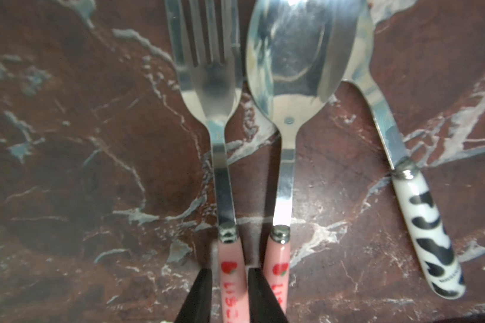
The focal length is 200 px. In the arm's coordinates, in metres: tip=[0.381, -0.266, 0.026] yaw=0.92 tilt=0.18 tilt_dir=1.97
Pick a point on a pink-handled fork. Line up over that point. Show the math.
Pink-handled fork: pixel (216, 88)
Spot straight below the gripper: (229, 276)
Offset right in the picture ≈ -0.004 m
Offset up in the picture ≈ 0.080 m
Picture right, in the arm's axes = (cos(yaw), sin(yaw)) = (cos(0.92), sin(0.92)) = (0.606, 0.796)
Picture up, in the arm's axes = (-sin(yaw), cos(yaw)) = (-0.796, 0.606)
Move = offset right × picture right + offset up × picture up = -0.004 × (0.606, 0.796) + 0.080 × (-0.796, 0.606) = (-0.066, 0.045) m
Goal = tip + move = (0.381, -0.266) + (-0.066, 0.045) = (0.315, -0.221) m
Distance to move = √((-0.066)² + 0.045²) = 0.080 m
Already lined up (within 0.02 m)? 0.080 ≥ 0.02, so no
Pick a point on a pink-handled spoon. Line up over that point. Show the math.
Pink-handled spoon: pixel (293, 48)
Spot straight below the gripper: (229, 276)
Offset right in the picture ≈ 0.022 m
Offset up in the picture ≈ 0.091 m
Picture right, in the arm's axes = (cos(yaw), sin(yaw)) = (cos(0.92), sin(0.92)) = (0.606, 0.796)
Picture up, in the arm's axes = (-sin(yaw), cos(yaw)) = (-0.796, 0.606)
Move = offset right × picture right + offset up × picture up = 0.022 × (0.606, 0.796) + 0.091 × (-0.796, 0.606) = (-0.059, 0.073) m
Goal = tip + move = (0.381, -0.266) + (-0.059, 0.073) = (0.322, -0.193) m
Distance to move = √((-0.059)² + 0.073²) = 0.094 m
Already lined up (within 0.02 m)? 0.094 ≥ 0.02, so no
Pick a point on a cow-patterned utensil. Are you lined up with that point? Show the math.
Cow-patterned utensil: pixel (419, 214)
Spot straight below the gripper: (229, 276)
Offset right in the picture ≈ 0.084 m
Offset up in the picture ≈ 0.030 m
Picture right, in the arm's axes = (cos(yaw), sin(yaw)) = (cos(0.92), sin(0.92)) = (0.606, 0.796)
Picture up, in the arm's axes = (-sin(yaw), cos(yaw)) = (-0.796, 0.606)
Move = offset right × picture right + offset up × picture up = 0.084 × (0.606, 0.796) + 0.030 × (-0.796, 0.606) = (0.027, 0.085) m
Goal = tip + move = (0.381, -0.266) + (0.027, 0.085) = (0.408, -0.181) m
Distance to move = √(0.027² + 0.085²) = 0.089 m
Lined up (within 0.02 m)? 0.089 ≥ 0.02, so no
